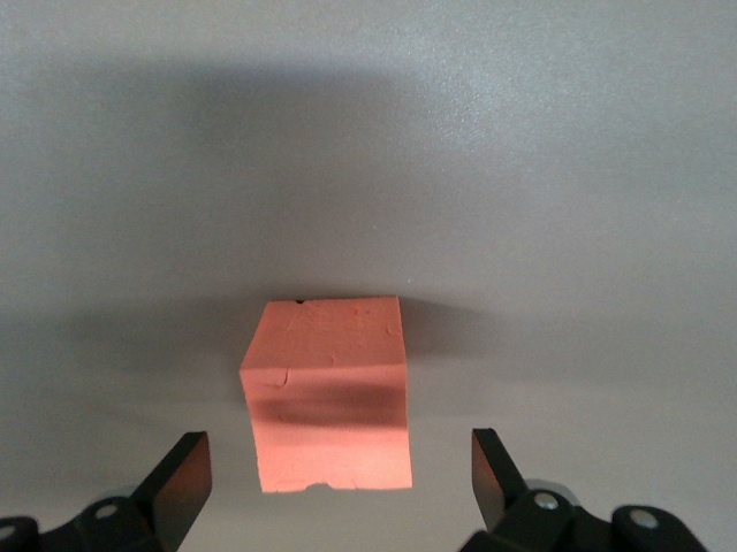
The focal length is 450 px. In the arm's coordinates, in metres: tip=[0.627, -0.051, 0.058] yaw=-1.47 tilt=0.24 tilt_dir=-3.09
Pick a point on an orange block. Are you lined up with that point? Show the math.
Orange block: at (328, 392)
Spot straight below the gripper: (343, 428)
Gap right in the picture ≈ -0.005 m
Gap up in the picture ≈ 0.017 m
Picture right, in the arm's axes = (cos(yaw), sin(yaw)) = (cos(-1.47), sin(-1.47)) = (0.101, -0.995)
Picture up, in the arm's axes = (-sin(yaw), cos(yaw)) = (0.995, 0.101)
Move = gap right × picture right + gap up × picture up = -0.005 × (0.101, -0.995) + 0.017 × (0.995, 0.101) = (0.016, 0.007) m
Target = tip + move = (0.627, -0.051) + (0.016, 0.007) = (0.643, -0.044) m
Length of the move = √(0.016² + 0.007²) = 0.017 m
Lined up (within 0.02 m)? 0.017 < 0.02, so yes
